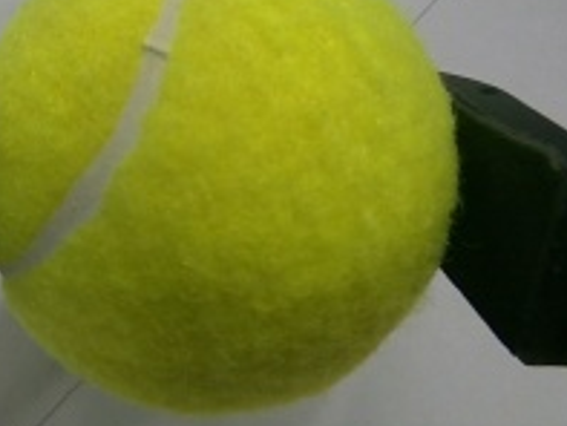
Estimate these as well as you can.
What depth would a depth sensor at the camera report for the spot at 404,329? 16 cm
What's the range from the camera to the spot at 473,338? 17 cm
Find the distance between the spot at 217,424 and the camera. 14 cm
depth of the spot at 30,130 6 cm
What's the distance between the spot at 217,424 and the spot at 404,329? 5 cm
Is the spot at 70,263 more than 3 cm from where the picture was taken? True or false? True
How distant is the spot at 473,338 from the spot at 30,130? 14 cm
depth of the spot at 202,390 7 cm
